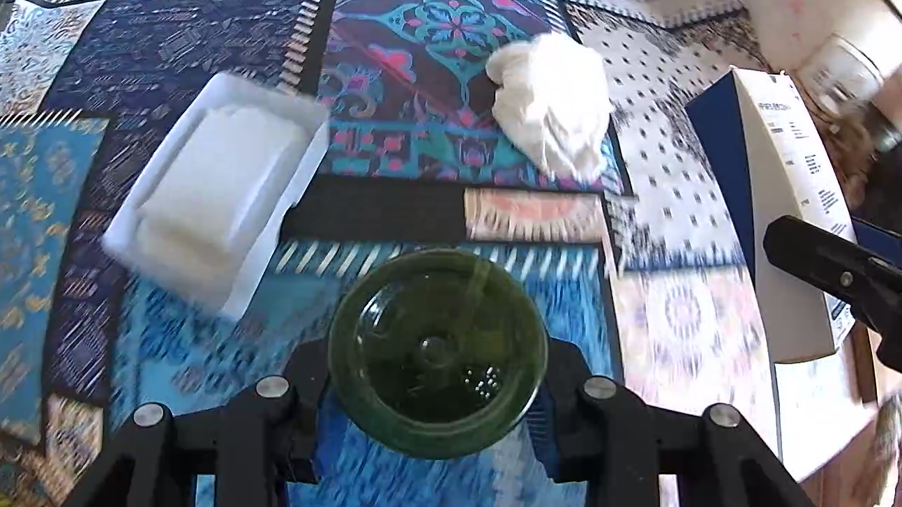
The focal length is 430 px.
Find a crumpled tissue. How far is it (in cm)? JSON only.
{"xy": [552, 113], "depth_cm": 24.0}
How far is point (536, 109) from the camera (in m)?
0.24
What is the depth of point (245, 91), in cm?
20.0
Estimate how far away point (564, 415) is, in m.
0.07
